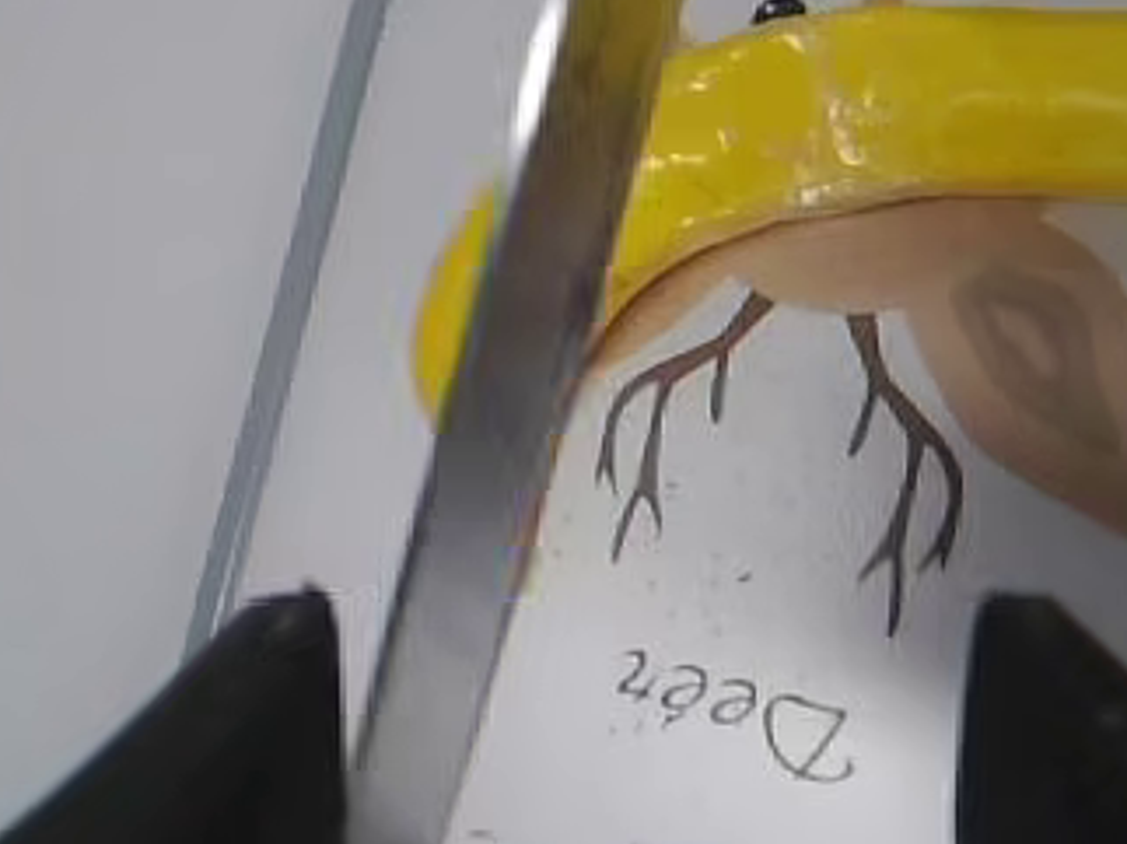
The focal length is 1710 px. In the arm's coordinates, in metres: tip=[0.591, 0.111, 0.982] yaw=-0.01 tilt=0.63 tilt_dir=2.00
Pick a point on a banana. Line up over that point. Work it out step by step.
Banana: at (820, 113)
Where the gripper would land: (956, 680)
Error right in the image ≈ -0.017 m
Error up in the image ≈ 0.096 m
Image right, in the arm's axes = (cos(yaw), sin(yaw)) = (cos(-0.01), sin(-0.01)) = (1.000, -0.010)
Image up, in the arm's axes = (-sin(yaw), cos(yaw)) = (0.010, 1.000)
Move = error right × image right + error up × image up = -0.017 × (1.000, -0.010) + 0.096 × (0.010, 1.000) = (-0.016, 0.096) m
Target = tip + move = (0.591, 0.111) + (-0.016, 0.096) = (0.575, 0.207) m
Distance to move = √((-0.016)² + 0.096²) = 0.097 m
Lined up to begin with (within 0.02 m)? 0.097 ≥ 0.02, so no
